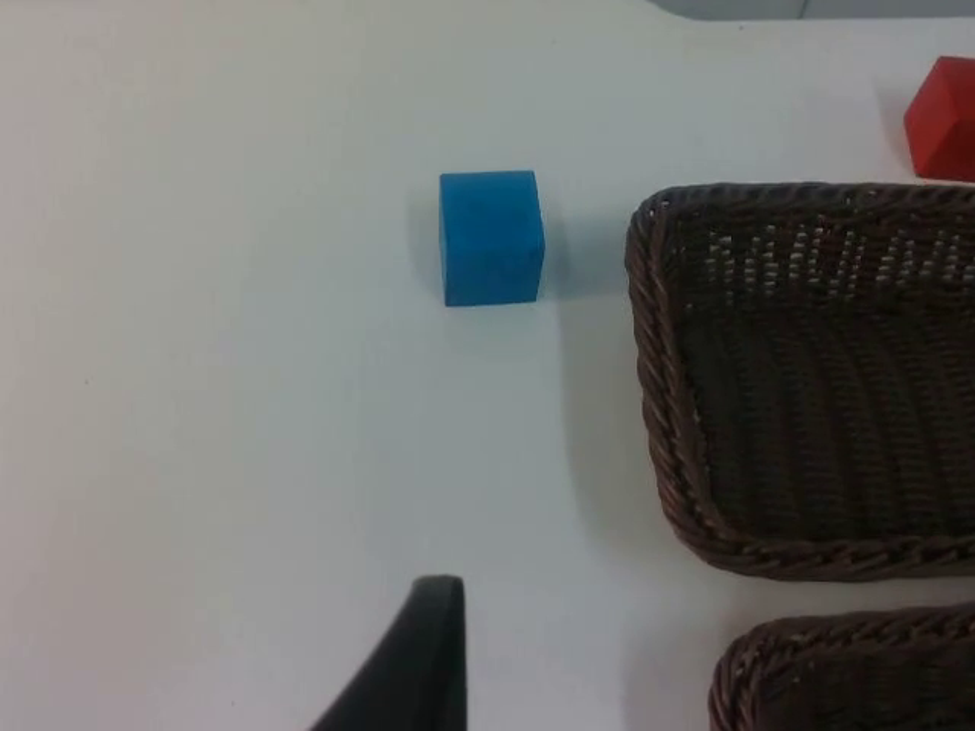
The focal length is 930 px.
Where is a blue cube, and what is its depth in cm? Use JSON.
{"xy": [492, 236], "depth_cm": 45.5}
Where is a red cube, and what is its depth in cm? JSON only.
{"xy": [939, 121], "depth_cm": 53.2}
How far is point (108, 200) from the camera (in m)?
0.51
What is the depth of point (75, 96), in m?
0.55
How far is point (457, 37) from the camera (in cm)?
59.1
